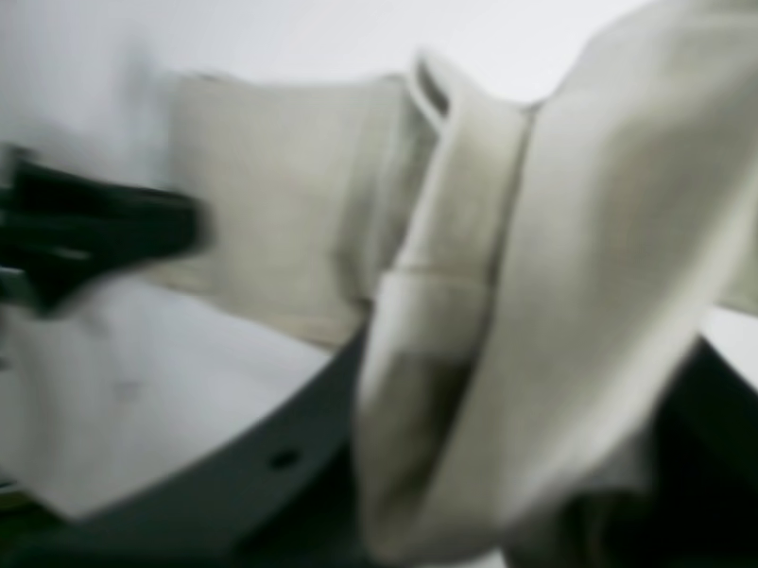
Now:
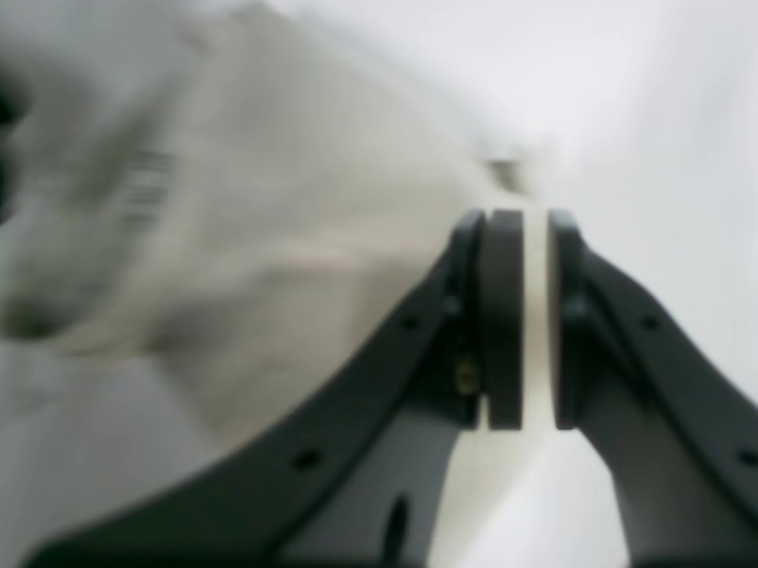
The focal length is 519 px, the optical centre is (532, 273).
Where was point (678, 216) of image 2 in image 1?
[506, 45]
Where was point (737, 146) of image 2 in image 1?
out of view
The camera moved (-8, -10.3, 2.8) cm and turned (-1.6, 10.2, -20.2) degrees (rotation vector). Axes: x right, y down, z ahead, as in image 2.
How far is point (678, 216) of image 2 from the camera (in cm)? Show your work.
Match in image 1: (506, 45)
Lens distortion: small
Corrected for the turn = (506, 45) rotated by (1.6, -10.2, 20.2) degrees = (499, 14)
Disparity in y = 14 - 216 = -202 px
Pixels from centre = 14 - 273 = -259 px
Depth = (focal length * move down - pixels from centre * move ahead) / disparity = (519 * (-10.3) - (-259) * 2.8) / (-202) = (-5345.7 - (-725.2)) / (-202) = -4620.5 / (-202) = 22.9 cm
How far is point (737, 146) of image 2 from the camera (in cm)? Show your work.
Match in image 1: out of view, so can't triangulate
Depth: about 23.1 cm
